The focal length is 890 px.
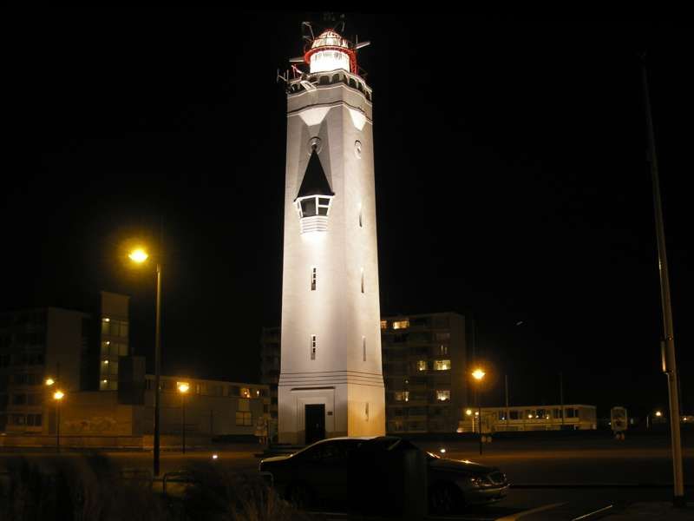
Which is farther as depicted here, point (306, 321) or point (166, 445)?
point (166, 445)

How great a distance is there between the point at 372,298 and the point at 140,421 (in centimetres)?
2979

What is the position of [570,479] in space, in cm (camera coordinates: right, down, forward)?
(676, 663, 2683)

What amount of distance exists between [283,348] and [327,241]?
23.2ft

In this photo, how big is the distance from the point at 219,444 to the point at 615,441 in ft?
102

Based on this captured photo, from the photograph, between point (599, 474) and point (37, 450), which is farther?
point (37, 450)

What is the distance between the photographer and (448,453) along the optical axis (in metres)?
47.5

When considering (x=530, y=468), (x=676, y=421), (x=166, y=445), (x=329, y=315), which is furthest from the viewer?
(x=166, y=445)

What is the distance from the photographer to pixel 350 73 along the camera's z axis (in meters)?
56.9

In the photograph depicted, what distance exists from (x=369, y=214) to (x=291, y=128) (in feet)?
24.2

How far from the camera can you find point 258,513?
37.0 ft

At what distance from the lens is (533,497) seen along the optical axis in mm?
22562

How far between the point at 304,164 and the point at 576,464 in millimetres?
27446

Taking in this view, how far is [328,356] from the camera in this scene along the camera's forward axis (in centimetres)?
5291

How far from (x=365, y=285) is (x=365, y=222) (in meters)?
3.94

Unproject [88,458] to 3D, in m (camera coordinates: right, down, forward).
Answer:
(-3.75, 2.87, 12.83)

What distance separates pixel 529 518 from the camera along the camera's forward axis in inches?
631

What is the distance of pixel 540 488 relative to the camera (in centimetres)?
2483

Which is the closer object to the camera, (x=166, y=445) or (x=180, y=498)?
(x=180, y=498)

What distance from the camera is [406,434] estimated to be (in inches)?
2955

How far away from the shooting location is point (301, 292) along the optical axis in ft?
178

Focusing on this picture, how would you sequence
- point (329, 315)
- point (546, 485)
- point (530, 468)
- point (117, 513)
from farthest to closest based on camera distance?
point (329, 315), point (530, 468), point (546, 485), point (117, 513)

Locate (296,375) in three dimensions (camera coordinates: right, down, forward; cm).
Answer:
(-306, 694, 5356)
